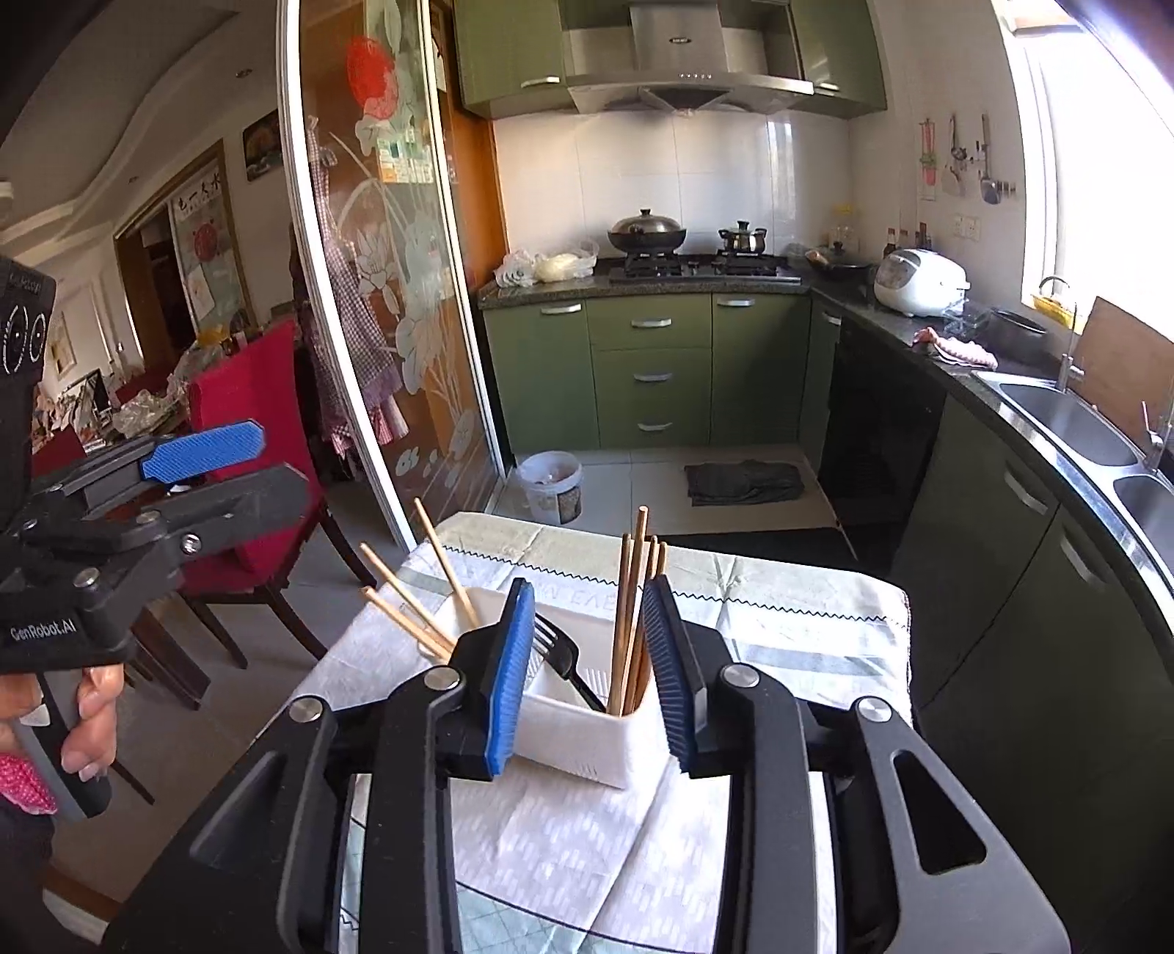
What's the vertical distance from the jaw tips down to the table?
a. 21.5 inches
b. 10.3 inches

b

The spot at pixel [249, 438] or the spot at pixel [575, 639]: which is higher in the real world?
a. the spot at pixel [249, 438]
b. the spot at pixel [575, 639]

a

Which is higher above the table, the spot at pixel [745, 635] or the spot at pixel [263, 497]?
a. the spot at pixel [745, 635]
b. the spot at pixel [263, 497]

b

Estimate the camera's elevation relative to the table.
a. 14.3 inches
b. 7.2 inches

a

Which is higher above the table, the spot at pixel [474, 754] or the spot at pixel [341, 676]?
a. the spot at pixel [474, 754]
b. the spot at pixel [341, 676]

a

